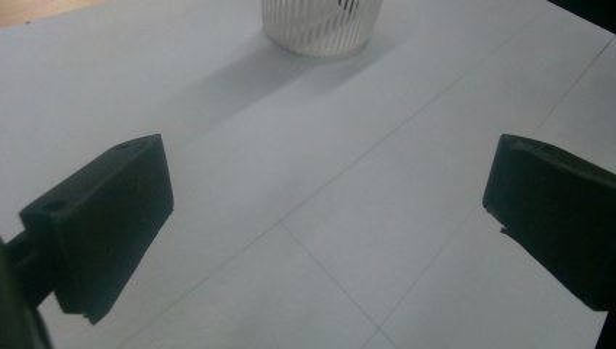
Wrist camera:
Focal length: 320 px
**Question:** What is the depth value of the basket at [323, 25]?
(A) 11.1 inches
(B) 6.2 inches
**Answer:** (A)

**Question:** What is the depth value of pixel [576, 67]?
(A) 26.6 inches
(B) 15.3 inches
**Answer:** (B)

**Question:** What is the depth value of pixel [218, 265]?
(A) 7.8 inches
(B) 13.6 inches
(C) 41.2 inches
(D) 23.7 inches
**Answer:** (A)

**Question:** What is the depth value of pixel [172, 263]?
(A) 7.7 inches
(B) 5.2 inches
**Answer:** (A)

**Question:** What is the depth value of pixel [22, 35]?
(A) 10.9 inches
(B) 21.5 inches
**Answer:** (A)

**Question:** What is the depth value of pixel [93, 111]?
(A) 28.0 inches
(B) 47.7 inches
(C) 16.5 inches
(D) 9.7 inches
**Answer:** (D)

